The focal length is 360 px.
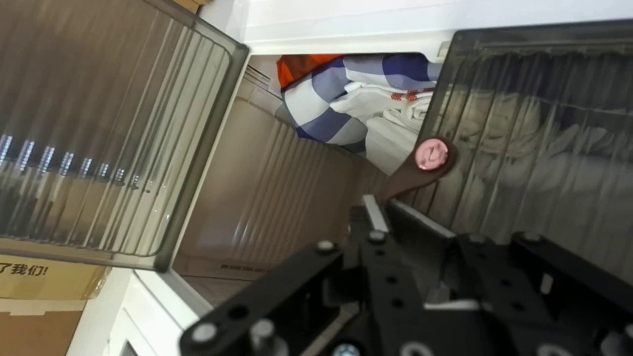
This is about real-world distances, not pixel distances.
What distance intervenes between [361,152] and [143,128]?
24.4 cm

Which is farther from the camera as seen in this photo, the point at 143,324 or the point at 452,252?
the point at 143,324

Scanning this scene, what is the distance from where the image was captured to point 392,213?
150 mm

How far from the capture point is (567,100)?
141 millimetres

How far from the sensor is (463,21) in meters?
0.17

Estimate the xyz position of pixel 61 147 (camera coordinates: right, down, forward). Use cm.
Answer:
(-17.6, -2.2, 24.9)

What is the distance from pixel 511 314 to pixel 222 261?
1.150 ft

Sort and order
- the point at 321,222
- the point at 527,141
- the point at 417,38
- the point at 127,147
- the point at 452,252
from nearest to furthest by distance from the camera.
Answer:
the point at 452,252, the point at 527,141, the point at 417,38, the point at 127,147, the point at 321,222

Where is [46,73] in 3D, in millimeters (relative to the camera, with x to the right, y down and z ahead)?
(-176, -69, 237)

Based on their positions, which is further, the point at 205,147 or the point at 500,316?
the point at 205,147

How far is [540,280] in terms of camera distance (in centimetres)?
10.7

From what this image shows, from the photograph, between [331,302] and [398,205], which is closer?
[331,302]

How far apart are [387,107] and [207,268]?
24.9 centimetres

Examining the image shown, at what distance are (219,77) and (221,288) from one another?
0.694 ft

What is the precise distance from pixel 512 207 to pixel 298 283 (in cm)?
9.6

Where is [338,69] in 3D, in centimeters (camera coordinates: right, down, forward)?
(1.8, -9.3, 31.0)

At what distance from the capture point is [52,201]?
9.95 inches

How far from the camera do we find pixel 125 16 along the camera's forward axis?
25.7 cm

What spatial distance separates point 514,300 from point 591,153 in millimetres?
81

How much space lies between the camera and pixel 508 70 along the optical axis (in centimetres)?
15.7

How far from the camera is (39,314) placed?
0.93m

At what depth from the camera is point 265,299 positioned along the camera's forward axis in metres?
0.10

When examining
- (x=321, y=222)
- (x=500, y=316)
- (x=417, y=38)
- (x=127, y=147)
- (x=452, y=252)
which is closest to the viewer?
(x=500, y=316)
